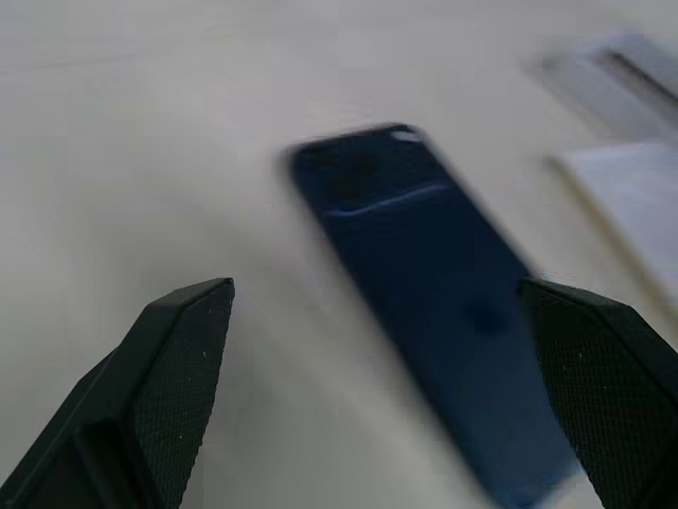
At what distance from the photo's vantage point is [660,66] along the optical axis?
0.273m

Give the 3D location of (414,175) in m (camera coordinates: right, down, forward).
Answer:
(0.032, -0.034, 0.178)

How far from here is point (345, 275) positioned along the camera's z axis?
0.148m

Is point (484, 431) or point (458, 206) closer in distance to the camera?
point (484, 431)

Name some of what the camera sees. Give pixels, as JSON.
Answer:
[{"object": "phone", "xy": [433, 319]}]

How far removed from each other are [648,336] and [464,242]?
0.335ft

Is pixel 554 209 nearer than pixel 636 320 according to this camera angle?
No

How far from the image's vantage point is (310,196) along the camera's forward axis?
0.159 metres

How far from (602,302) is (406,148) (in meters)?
0.122

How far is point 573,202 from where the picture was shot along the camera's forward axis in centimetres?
19.4

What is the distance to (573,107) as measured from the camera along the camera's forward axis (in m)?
0.239

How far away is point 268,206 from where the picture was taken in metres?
0.155

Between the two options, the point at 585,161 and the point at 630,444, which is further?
the point at 585,161

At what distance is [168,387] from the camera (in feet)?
0.213

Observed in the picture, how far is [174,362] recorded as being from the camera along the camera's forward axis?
0.067 meters

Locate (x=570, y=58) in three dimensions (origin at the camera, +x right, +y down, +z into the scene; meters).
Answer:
(0.144, -0.123, 0.256)

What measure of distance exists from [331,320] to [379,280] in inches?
0.91

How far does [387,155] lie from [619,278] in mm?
113
